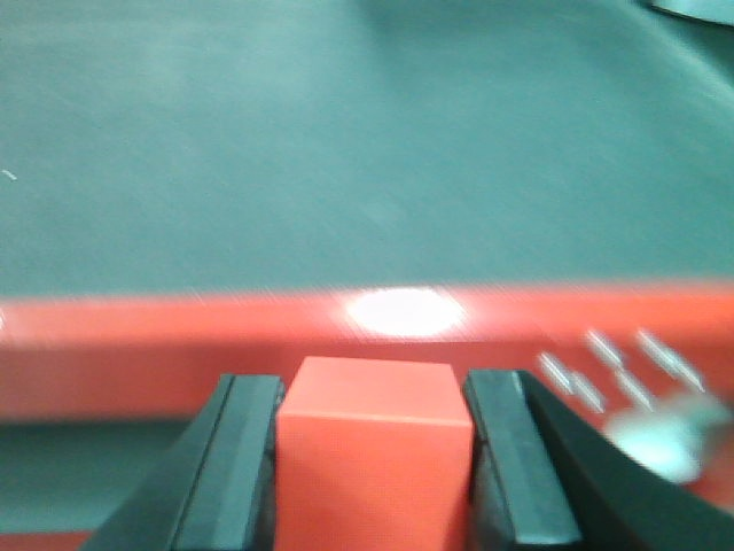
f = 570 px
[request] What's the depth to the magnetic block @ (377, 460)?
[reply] 9.6 cm
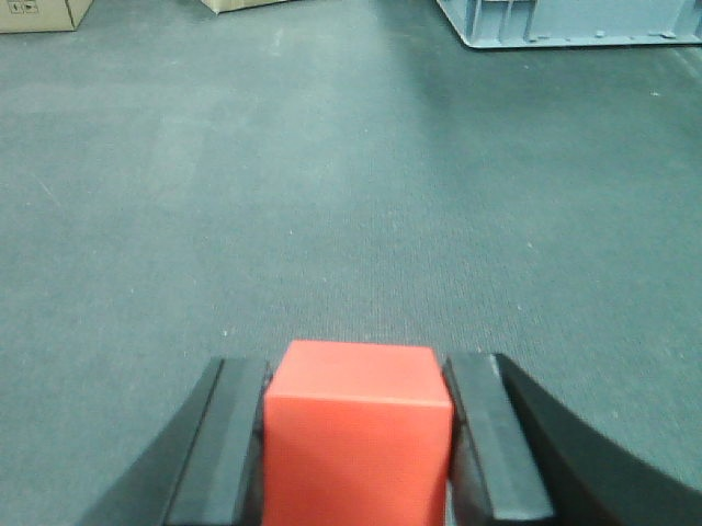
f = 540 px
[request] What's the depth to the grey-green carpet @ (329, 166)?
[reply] 55.6 cm
